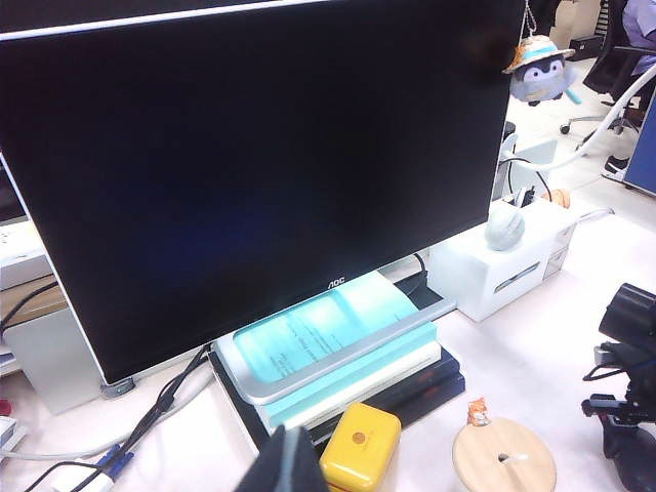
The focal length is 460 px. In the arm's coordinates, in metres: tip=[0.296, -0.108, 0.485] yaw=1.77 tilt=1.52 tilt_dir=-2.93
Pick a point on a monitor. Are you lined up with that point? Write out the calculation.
Monitor: pixel (215, 163)
Spot straight below the gripper: below the picture
Offset right in the picture: about -0.108 m
Offset up in the picture: about 0.325 m
Picture right, in the arm's axes = (cos(yaw), sin(yaw)) = (cos(1.77), sin(1.77)) = (-0.198, 0.980)
Picture up, in the arm's axes = (-sin(yaw), cos(yaw)) = (-0.980, -0.198)
Move = offset right * picture right + offset up * picture up = -0.108 * (-0.198, 0.980) + 0.325 * (-0.980, -0.198) = (-0.297, -0.170) m
Target = tip + move = (0.296, -0.108) + (-0.297, -0.170) = (-0.001, -0.278) m
Length of the move = sqrt((-0.297)^2 + (-0.170)^2) = 0.342 m
Lined up (within 0.02 m)? 0.342 >= 0.02, so no
